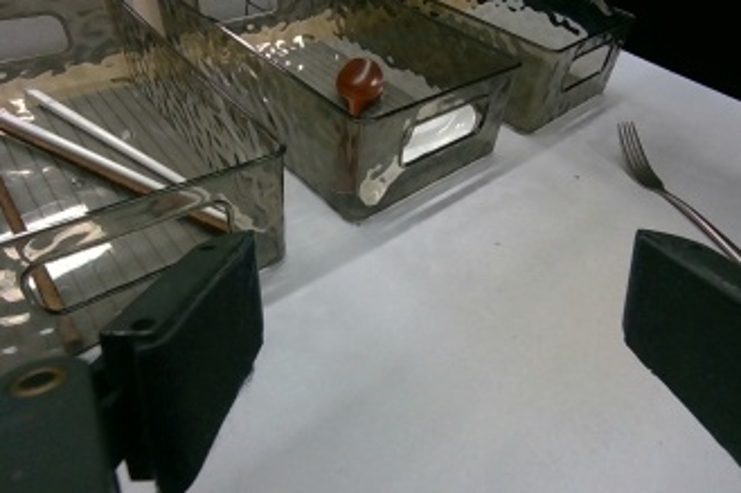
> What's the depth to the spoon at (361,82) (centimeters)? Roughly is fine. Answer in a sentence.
The spoon at (361,82) has a depth from the camera of 40 cm.
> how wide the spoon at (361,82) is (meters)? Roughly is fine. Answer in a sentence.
From the image, the width of the spoon at (361,82) is estimated at 0.04 m.
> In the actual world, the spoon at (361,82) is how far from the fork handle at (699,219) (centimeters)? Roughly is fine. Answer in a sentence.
Measured point to point, the spoon at (361,82) and the fork handle at (699,219) are 28 cm apart.
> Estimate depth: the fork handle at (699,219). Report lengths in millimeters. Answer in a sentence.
The camera is separated from the fork handle at (699,219) by 360 mm.
